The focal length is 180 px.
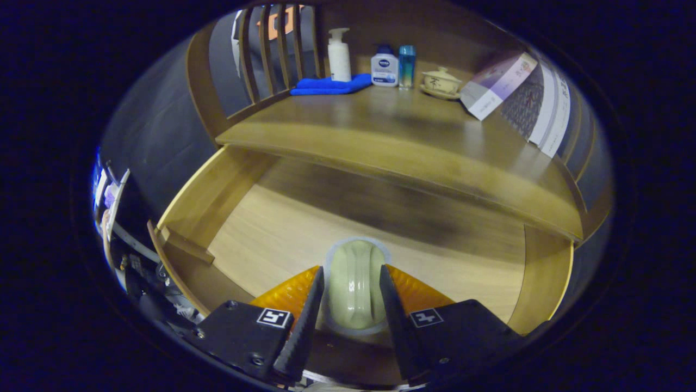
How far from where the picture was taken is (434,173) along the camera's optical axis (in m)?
0.114

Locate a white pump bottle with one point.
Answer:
[340,56]

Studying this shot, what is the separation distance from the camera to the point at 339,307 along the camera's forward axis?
0.380ft

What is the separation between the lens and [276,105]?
0.255 m

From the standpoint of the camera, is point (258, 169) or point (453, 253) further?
point (258, 169)

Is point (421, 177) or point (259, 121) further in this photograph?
point (259, 121)

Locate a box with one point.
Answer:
(497,85)

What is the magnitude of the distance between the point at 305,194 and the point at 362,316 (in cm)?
20.7

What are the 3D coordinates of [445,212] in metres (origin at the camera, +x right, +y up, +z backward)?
(0.133, -0.024, -0.228)

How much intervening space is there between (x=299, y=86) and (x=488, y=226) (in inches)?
17.75

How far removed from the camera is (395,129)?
160mm

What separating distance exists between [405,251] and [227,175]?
280 millimetres

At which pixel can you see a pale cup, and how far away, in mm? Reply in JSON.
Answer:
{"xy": [354, 285], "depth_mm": 129}

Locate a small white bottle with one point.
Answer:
(385, 66)

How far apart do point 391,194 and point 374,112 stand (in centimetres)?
13.5

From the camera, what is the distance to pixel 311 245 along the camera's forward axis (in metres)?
0.206

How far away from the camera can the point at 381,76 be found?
0.291 meters

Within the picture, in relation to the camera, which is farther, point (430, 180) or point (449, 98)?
point (449, 98)

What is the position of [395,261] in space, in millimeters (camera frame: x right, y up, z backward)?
(49, -84, -189)

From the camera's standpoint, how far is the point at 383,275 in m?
0.130

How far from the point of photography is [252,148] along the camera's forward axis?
16.5 cm

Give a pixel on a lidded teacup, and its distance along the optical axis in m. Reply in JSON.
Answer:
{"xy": [440, 83], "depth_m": 0.228}

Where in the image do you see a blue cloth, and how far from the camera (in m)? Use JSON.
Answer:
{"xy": [329, 85], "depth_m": 0.263}
